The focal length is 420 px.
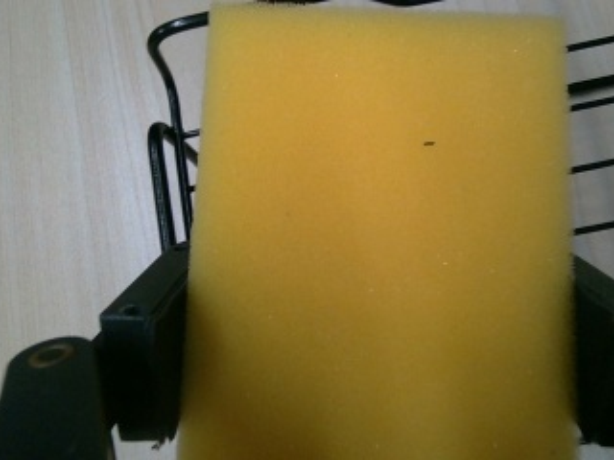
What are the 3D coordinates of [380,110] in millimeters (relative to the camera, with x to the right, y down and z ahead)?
(13, -21, 71)

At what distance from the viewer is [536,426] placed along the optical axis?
0.224 ft

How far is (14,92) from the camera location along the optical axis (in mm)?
178

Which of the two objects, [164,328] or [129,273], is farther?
[129,273]

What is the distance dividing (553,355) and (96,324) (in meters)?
0.152

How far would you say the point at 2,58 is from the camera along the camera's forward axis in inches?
7.15

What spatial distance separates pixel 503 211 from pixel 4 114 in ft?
0.648

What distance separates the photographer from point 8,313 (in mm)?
164

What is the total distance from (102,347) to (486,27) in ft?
0.271

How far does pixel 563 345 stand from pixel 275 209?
0.179 ft

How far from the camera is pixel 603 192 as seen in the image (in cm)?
14.5

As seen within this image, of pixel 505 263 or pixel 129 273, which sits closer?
pixel 505 263

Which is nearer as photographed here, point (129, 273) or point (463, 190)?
point (463, 190)

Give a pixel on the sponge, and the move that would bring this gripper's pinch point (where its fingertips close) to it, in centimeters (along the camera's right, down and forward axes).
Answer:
(377, 230), offset (-0.1, -0.6, -4.2)

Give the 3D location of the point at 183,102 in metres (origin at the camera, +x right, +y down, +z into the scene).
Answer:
(-0.050, -0.051, 0.169)

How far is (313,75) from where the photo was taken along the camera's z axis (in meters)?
0.072

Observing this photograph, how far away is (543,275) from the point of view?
0.228 feet

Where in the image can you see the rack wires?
[164, 192]

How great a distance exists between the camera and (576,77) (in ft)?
0.500
